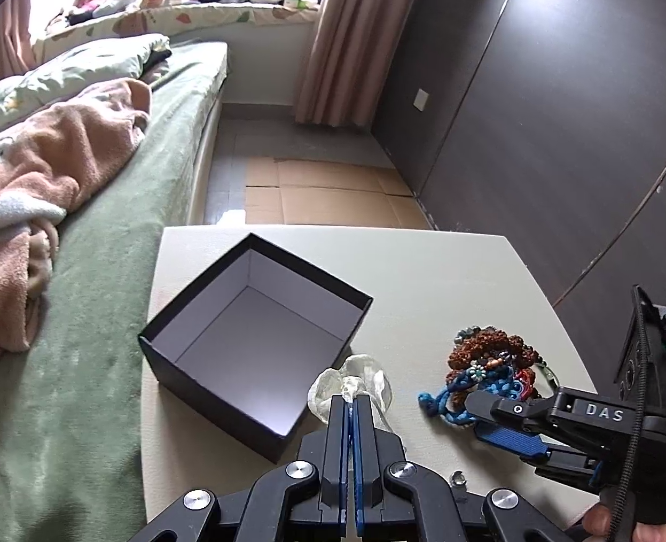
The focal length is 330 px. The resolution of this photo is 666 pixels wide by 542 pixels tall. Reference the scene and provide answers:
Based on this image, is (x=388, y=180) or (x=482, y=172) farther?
(x=388, y=180)

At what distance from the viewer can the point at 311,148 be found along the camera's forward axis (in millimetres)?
1480

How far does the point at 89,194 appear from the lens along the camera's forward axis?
0.312m

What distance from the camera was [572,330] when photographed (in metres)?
0.615

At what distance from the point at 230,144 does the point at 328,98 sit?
0.535 metres

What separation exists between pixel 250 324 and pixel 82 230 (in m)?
0.232

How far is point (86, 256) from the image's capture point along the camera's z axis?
0.260 metres

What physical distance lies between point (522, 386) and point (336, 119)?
1.614m

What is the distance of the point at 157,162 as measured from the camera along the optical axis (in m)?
0.403

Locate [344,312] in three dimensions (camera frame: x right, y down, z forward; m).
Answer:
(0.008, 0.030, 0.239)

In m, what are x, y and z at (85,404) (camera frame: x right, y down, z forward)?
(-0.181, 0.086, 0.172)

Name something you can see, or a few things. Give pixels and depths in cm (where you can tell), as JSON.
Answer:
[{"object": "pink blanket", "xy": [25, 204]}, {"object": "box", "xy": [253, 343], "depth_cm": 24.0}, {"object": "green cover", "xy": [94, 322], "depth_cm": 21.8}, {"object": "cream padded tabletop", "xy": [452, 279], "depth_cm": 34.3}]

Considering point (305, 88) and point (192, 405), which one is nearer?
point (192, 405)

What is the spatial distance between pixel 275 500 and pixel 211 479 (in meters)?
0.149

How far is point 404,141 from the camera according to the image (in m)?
1.431

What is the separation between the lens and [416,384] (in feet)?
0.806

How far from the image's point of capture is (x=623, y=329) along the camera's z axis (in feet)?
1.579

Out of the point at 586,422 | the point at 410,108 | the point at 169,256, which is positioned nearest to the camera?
the point at 586,422
